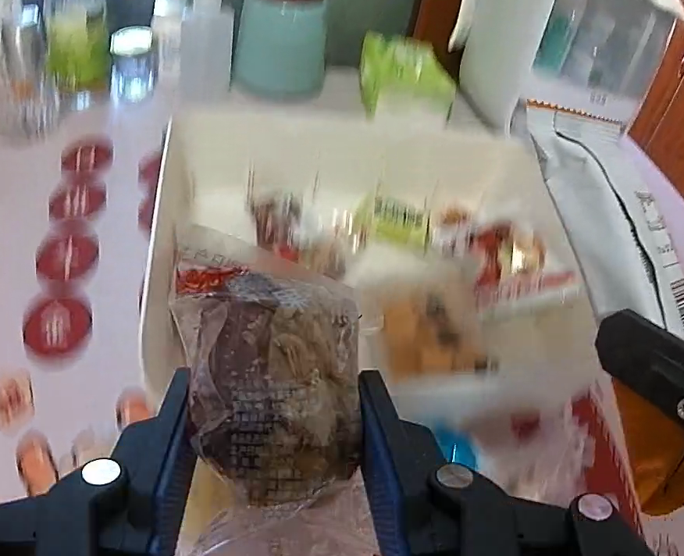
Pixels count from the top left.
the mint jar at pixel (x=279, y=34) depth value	49.0cm
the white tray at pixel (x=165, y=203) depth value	30.2cm
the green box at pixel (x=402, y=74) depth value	52.1cm
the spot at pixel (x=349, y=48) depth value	65.7cm
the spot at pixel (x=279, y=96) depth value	54.8cm
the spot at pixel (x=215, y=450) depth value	9.0cm
